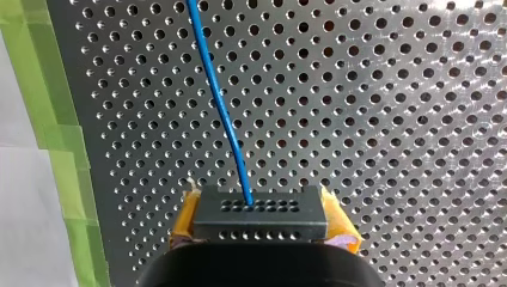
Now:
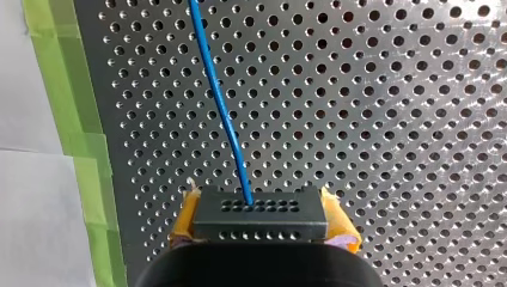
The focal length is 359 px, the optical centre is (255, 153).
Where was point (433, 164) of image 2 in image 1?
[418, 149]
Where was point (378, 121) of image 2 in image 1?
[362, 107]
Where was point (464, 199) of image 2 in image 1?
[450, 184]
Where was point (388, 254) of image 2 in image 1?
[374, 242]
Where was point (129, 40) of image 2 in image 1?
[103, 26]
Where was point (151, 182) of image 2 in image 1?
[130, 175]
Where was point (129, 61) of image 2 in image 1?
[104, 48]
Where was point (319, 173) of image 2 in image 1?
[304, 162]
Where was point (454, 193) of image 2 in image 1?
[440, 178]
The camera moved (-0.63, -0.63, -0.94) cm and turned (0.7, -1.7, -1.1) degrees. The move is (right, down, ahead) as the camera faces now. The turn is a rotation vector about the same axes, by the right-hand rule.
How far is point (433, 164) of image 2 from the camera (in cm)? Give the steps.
In image 1: (418, 149)
Lens distortion: small
Corrected for the turn = (418, 149) rotated by (-0.7, 1.7, 1.1) degrees = (431, 157)
Disparity in y = 157 − 164 = -7 px, too small to triangulate
Depth by eye ≈ 32.5 cm
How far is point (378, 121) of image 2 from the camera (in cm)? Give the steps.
In image 1: (362, 107)
Lens distortion: small
Corrected for the turn = (362, 107) rotated by (-0.7, 1.7, 1.1) degrees = (374, 113)
Disparity in y = 113 − 121 = -8 px, too small to triangulate
Depth by eye ≈ 31.7 cm
